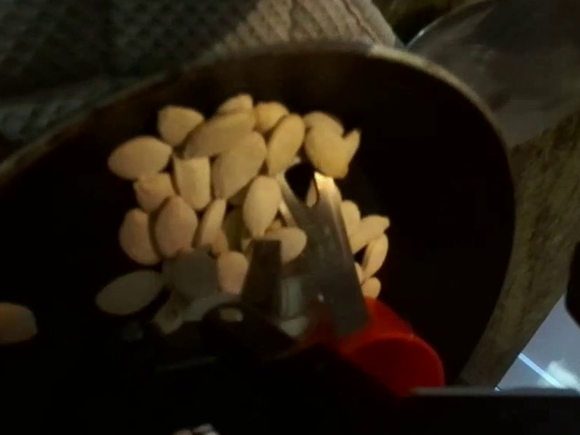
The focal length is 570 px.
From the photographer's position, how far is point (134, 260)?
6.57 inches

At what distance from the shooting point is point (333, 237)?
188 mm

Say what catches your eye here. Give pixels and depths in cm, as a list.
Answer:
- black pan (502, 237): 20.0 cm

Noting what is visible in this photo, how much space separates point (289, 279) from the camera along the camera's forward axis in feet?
0.611

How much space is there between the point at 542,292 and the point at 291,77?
1.050ft

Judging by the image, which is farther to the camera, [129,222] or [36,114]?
[129,222]

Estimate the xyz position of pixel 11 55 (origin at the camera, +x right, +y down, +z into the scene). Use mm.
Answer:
(-60, -35, 124)

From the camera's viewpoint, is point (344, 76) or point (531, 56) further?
point (531, 56)

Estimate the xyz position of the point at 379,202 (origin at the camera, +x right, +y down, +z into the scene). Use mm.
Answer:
(33, -6, 211)

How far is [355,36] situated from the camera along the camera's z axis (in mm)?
180

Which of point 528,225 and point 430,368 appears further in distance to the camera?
point 528,225

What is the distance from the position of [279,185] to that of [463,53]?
0.081 metres

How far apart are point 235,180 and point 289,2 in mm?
53

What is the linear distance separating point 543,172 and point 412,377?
0.161 metres

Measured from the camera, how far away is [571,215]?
0.362m

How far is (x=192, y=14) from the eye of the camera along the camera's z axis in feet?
0.474

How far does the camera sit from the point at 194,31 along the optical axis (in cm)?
14.7

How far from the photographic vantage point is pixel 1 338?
155mm
